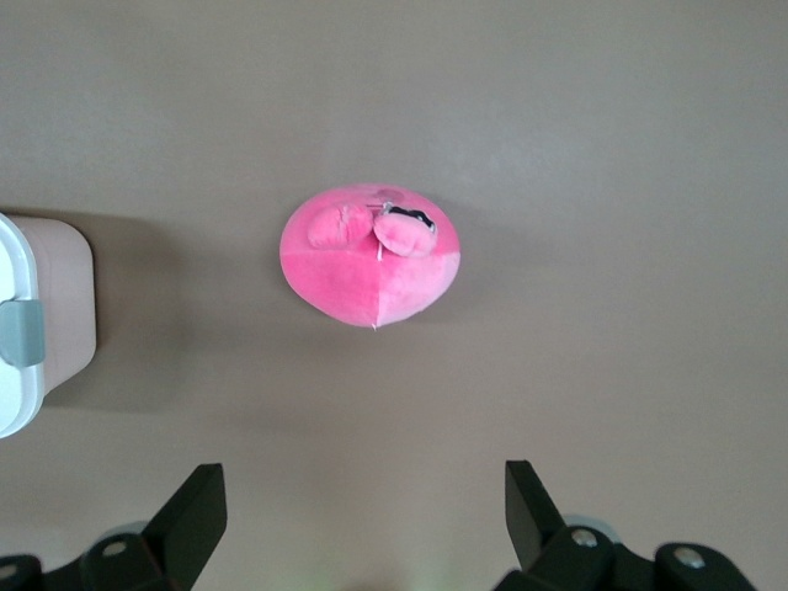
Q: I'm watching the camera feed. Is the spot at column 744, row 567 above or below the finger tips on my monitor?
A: below
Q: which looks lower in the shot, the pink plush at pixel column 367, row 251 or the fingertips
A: the fingertips
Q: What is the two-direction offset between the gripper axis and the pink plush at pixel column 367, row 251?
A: left by 0.5 in and up by 2.7 in
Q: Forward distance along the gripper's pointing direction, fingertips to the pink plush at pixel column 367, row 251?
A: about 10.7 in
